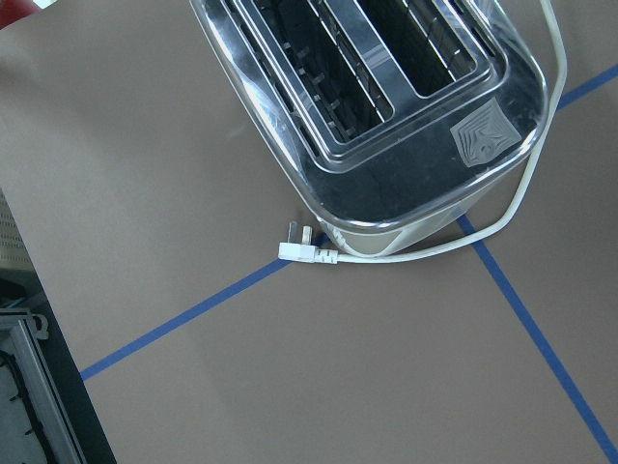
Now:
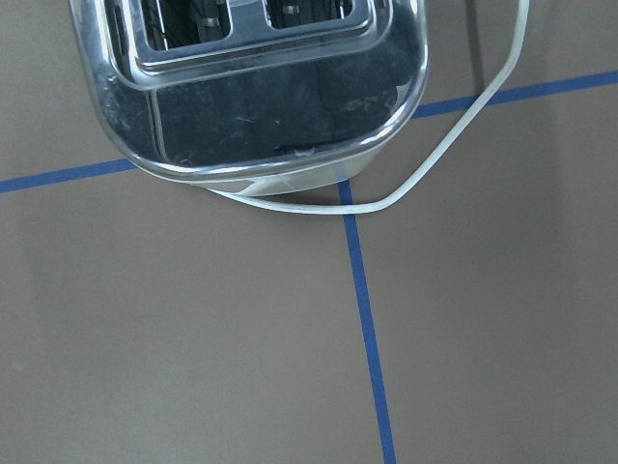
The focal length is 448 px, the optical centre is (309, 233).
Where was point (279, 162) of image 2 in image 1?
[465, 187]
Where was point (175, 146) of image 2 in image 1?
[381, 205]
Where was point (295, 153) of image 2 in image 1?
[475, 175]
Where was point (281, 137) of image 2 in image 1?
[460, 169]
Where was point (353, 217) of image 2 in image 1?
[482, 243]
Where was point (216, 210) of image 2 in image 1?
[361, 278]
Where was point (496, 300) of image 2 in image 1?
out of view
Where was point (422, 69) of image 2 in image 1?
[543, 85]
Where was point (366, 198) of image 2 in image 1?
[486, 223]
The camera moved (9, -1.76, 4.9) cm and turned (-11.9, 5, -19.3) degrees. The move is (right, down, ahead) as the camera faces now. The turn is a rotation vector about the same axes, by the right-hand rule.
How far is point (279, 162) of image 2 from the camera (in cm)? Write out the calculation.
Same point in image 1: (465, 187)
Lens distortion: small
Corrected for the turn = (465, 187) rotated by (11.9, -5, 19.3) degrees = (449, 143)
Shift in x = 449 - 279 = 170 px
Pixels from centre = 449 - 309 = 140 px
Depth = (focal length * move right - pixels from centre * move ahead) / shift = (448 * 9 - 140 * 4.9) / 170 = (4032 - 686) / 170 = 3346 / 170 = 19.7 cm
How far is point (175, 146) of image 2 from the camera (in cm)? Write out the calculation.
Same point in image 1: (381, 205)
Lens distortion: small
Corrected for the turn = (381, 205) rotated by (11.9, -5, 19.3) degrees = (365, 131)
Shift in x = 365 - 175 = 190 px
Pixels from centre = 365 - 309 = 56 px
Depth = (focal length * move right - pixels from centre * move ahead) / shift = (448 * 9 - 56 * 4.9) / 190 = (4032 - 274.4) / 190 = 3757.6 / 190 = 19.8 cm
